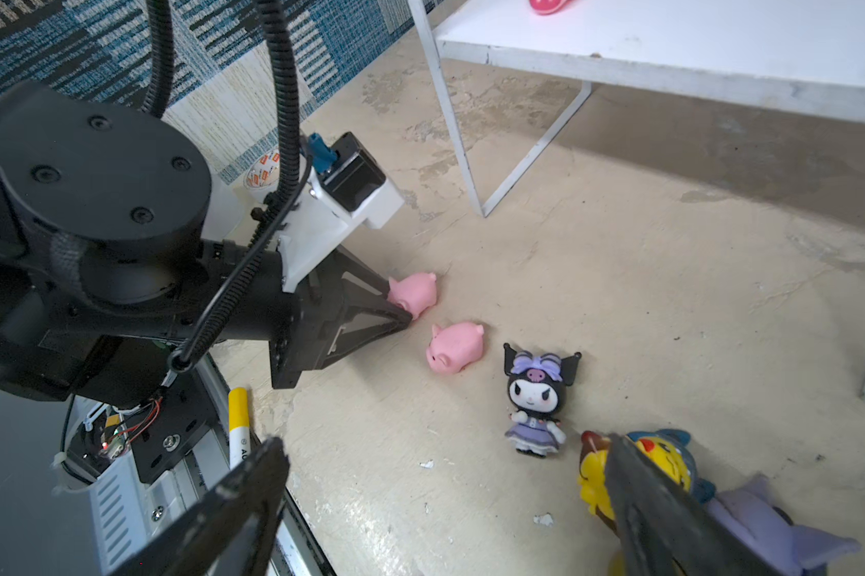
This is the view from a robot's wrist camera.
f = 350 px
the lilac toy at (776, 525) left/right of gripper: Right.
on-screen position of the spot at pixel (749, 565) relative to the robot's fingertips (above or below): Below.
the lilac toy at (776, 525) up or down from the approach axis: Down.
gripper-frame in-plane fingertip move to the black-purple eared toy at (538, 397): 5.9 centimeters right / 7.8 centimeters down.
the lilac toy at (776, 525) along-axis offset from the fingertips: 2.5 centimeters.
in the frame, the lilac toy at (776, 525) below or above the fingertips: Below.
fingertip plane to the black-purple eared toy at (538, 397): 9.5 centimeters.
